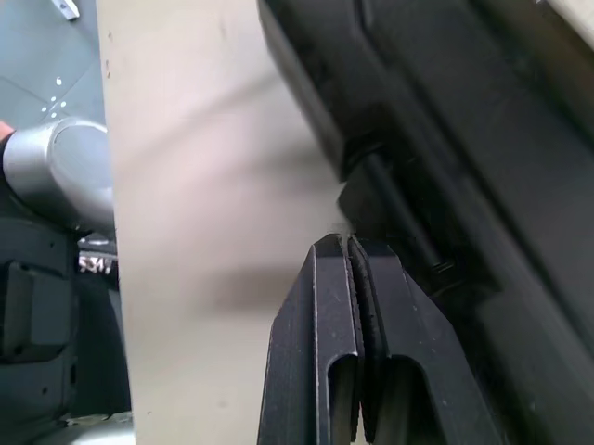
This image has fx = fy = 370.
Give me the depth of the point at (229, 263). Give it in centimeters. 11.9 cm
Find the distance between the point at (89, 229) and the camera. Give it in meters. 0.329 m
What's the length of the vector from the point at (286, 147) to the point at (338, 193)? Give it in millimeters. 26 mm
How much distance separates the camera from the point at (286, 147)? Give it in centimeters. 12.6 cm
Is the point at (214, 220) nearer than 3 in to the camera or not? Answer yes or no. no
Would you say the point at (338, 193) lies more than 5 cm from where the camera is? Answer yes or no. yes
